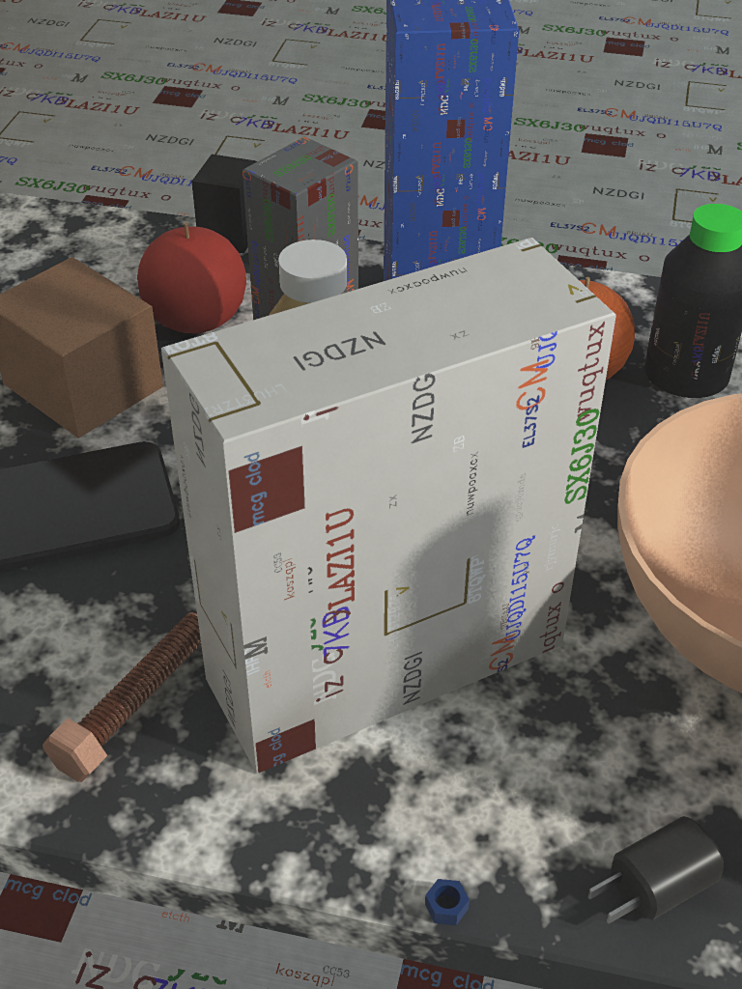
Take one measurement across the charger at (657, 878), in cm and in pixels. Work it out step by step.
True size ≈ 3.0 cm
Opposite edges: (636, 842), (674, 907)
Apparent size = √((674 - 636)² + (907 - 842)²) = 75 px
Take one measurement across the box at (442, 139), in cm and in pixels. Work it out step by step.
True size ≈ 7.4 cm
Opposite edges: (386, 139), (509, 141)
Apparent size = √((509 - 386)² + (141 - 139)²) = 123 px
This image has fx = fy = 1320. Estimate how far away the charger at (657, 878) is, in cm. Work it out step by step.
Depth = focal length × true size / apparent size = 1320 × 3.0 / 75 = 52.8 cm
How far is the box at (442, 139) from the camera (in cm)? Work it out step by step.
Depth = focal length × true size / apparent size = 1320 × 7.4 / 123 = 79.4 cm
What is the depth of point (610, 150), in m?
2.21
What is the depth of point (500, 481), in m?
0.55
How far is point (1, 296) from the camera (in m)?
0.77
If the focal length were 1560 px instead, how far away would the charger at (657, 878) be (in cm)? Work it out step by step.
Depth = focal length × true size / apparent size = 1560 × 3.0 / 75 = 62.4 cm
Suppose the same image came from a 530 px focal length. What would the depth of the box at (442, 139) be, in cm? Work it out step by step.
Depth = focal length × true size / apparent size = 530 × 7.4 / 123 = 31.9 cm
